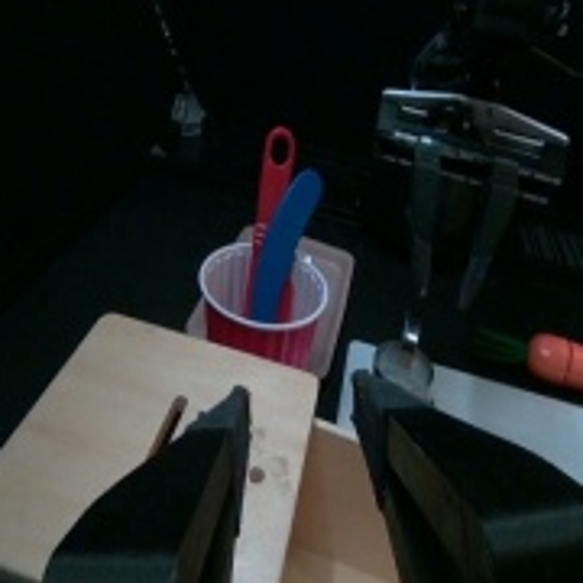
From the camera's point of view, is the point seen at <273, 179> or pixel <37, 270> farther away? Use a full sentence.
Comparing pixel <37, 270> with the point seen at <273, 179>, the object at greater depth is pixel <37, 270>.

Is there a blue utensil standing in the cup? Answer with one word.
Yes

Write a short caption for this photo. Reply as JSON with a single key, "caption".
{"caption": "A gripper's view of a dark work surface with a wooden board and a cup of colourful utensils"}

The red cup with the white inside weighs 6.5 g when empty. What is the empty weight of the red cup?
The red cup weighs 6.5 g when empty.

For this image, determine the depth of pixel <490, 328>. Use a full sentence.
The depth of pixel <490, 328> is 65.0 centimetres.

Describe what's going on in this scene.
A dark gripper reaches in from the bottom of the view, over a light wooden board and other items on a dark surface. Beyond it, a red cup with a white inside holds a red and a blue utensil, and a white board lies to the right. Another metallic gripper-like device hangs at the upper right, and an orange object with a green end sits near the right edge.

